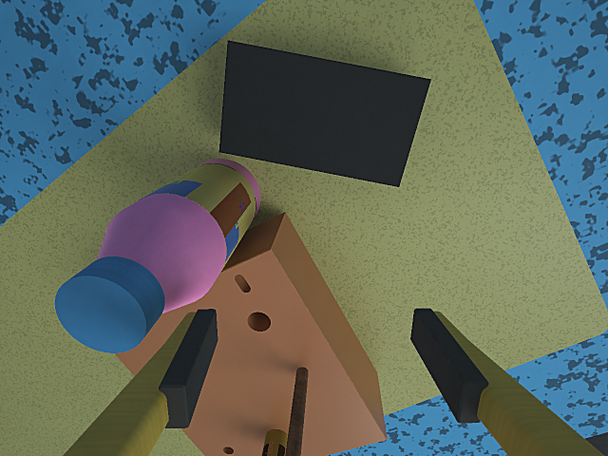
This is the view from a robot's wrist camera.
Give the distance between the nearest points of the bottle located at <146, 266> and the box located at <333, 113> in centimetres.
1.2 centimetres
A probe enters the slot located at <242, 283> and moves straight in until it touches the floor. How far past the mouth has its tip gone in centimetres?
0.5 centimetres
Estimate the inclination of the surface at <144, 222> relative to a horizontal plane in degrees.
66°
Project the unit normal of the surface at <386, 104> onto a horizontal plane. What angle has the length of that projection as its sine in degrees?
0°
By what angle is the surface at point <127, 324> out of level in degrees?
0°
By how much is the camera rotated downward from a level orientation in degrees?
67°
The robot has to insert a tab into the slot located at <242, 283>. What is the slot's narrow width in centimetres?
0.6 centimetres
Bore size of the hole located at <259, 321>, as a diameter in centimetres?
1.4 centimetres
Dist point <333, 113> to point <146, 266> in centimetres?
11.4 centimetres
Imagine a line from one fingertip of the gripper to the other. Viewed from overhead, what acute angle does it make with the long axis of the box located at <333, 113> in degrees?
9°
